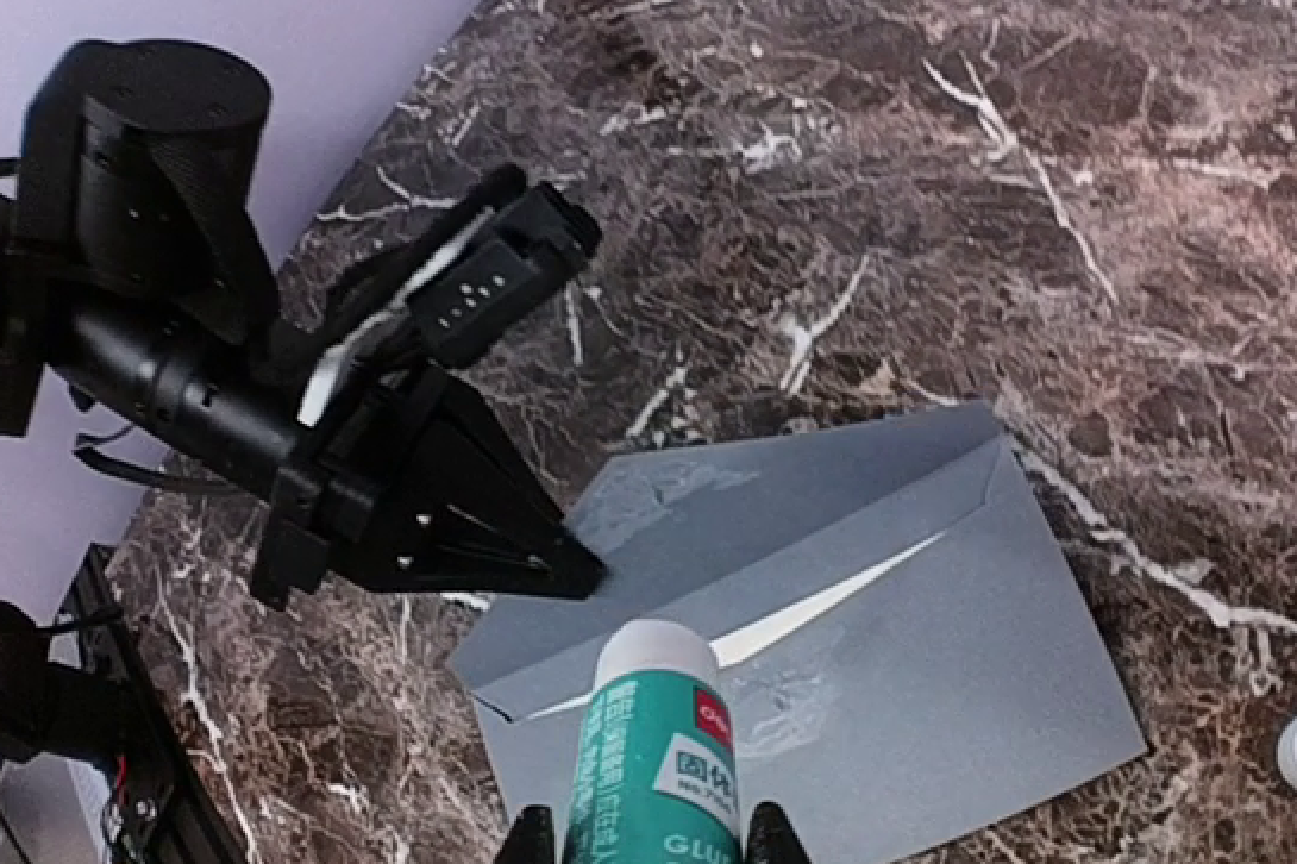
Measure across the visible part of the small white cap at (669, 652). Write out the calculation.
Actual size ≈ 1.7 cm
Opposite edges: (600, 654), (712, 652)
Size in pixels = √((712 - 600)² + (654 - 652)²) = 112 px
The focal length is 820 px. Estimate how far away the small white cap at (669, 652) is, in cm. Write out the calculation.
Distance from the camera = focal length × actual size / size in pixels = 820 × 1.7 / 112 = 12.4 cm
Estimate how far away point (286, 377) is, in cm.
23.1
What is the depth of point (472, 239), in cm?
19.8
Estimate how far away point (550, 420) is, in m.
0.382
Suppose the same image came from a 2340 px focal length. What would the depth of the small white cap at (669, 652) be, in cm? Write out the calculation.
Distance from the camera = focal length × actual size / size in pixels = 2340 × 1.7 / 112 = 35.5 cm
